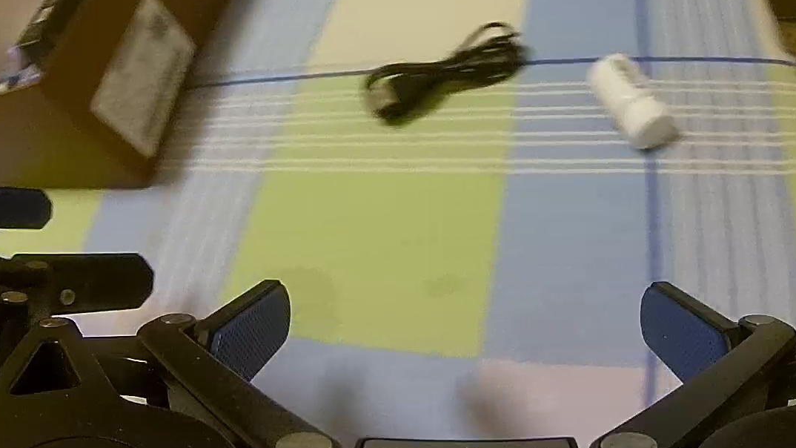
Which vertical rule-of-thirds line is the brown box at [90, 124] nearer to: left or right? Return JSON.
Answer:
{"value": "left"}
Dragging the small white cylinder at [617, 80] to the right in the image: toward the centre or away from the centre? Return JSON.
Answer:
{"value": "away from the centre"}
